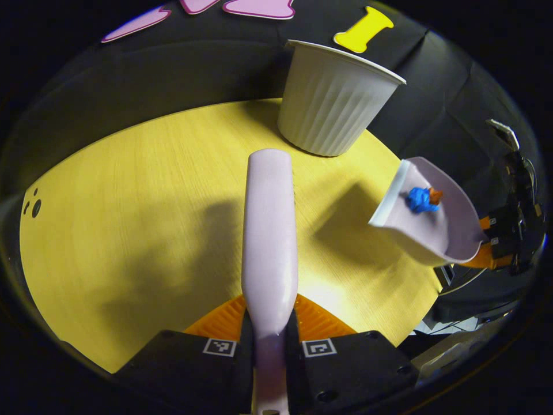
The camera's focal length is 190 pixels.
Input: Tell me the distance from the viewpoint to the spot at 319,194. A rough figure will do.
Output: Its depth is about 0.25 metres.
Input: Tell me the distance from the viewpoint to the spot at 316,229. A rough figure will do.
Output: Its depth is about 0.22 metres.
Input: Tell me the distance from the viewpoint to the spot at 294,125. A rough figure will do.
Output: Its depth is about 0.26 metres.
Input: Tell me the distance from the viewpoint to the spot at 292,102. A rough figure will do.
Output: Its depth is about 0.23 metres.
